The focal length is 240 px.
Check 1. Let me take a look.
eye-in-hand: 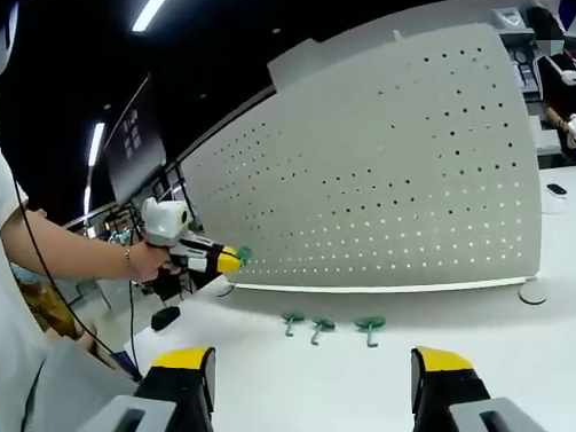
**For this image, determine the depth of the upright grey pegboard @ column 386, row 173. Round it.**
about 12 inches

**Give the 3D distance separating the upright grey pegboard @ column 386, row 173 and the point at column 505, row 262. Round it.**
about 9 inches

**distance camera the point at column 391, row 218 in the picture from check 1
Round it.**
about 13 inches

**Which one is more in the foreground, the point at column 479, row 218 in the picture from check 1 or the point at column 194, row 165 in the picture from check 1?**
the point at column 479, row 218 in the picture from check 1

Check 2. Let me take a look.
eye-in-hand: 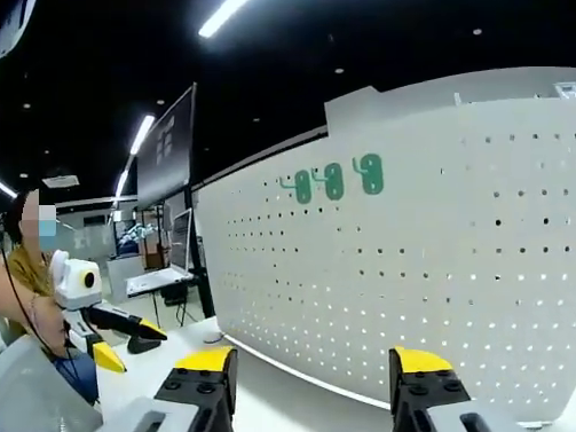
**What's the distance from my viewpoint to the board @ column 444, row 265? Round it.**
about 8 inches

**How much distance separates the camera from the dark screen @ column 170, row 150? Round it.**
about 31 inches

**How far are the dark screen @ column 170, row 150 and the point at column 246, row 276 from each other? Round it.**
about 24 inches

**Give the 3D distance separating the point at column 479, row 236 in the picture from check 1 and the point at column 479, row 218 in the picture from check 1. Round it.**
about 1 inch

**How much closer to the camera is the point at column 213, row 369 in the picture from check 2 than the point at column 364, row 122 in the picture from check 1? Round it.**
9 inches

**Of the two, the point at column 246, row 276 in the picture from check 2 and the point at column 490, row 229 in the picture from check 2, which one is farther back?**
the point at column 246, row 276 in the picture from check 2

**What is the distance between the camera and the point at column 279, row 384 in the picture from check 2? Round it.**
about 13 inches

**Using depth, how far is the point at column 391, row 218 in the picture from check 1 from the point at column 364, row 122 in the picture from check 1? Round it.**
about 6 inches

